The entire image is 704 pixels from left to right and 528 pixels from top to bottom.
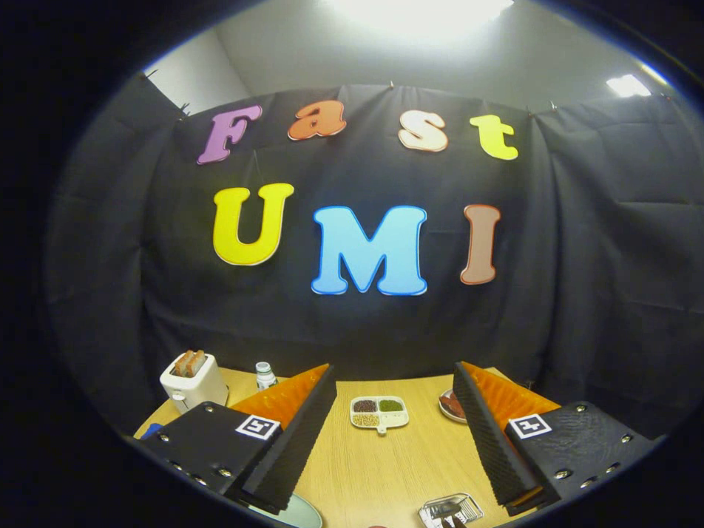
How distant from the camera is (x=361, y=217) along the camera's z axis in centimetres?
73.9

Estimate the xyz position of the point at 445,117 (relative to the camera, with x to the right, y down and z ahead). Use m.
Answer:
(0.319, -0.655, 0.715)

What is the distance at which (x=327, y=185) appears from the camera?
0.738 metres

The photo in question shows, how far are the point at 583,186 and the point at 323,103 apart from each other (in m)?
1.062

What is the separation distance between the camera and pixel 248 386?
0.644 meters

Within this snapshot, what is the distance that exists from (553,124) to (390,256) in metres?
1.016

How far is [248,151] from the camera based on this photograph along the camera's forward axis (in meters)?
0.739

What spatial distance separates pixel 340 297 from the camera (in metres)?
0.752

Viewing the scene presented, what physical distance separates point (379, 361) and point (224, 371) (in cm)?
57.6

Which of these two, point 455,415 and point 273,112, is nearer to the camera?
point 455,415

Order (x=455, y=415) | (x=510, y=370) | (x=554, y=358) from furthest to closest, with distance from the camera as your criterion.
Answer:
(x=510, y=370), (x=554, y=358), (x=455, y=415)

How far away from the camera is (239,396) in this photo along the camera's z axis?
57.5cm

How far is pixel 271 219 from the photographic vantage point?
2.443 ft

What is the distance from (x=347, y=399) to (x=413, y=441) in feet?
0.872

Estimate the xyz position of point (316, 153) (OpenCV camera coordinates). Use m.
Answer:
(-0.137, -0.425, 0.738)

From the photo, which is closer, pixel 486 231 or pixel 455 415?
pixel 455 415

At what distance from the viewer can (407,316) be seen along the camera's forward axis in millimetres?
756
